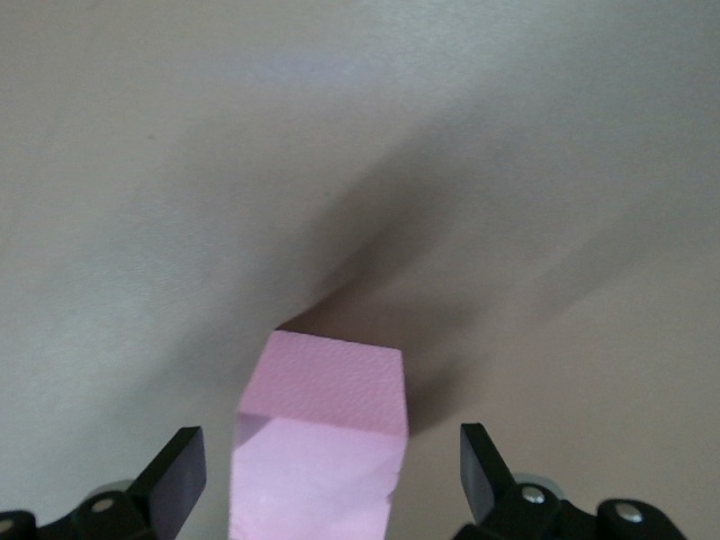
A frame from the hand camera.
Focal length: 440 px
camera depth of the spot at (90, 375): 21.5 centimeters
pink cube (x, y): (326, 416)
